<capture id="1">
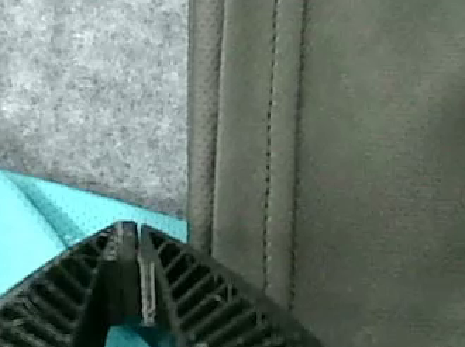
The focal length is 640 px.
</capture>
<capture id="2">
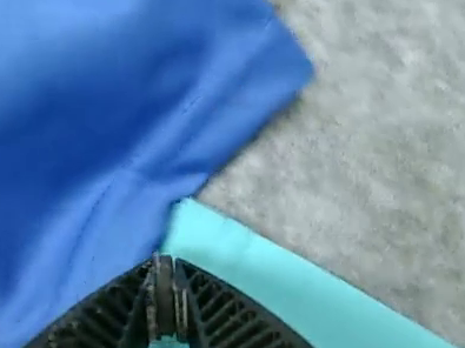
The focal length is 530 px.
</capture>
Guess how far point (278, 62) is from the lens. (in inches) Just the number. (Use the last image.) 5.6
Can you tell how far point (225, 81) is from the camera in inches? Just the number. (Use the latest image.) 5.4
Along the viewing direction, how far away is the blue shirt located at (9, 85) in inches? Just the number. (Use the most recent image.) 4.4
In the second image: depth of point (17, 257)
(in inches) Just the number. 4.8
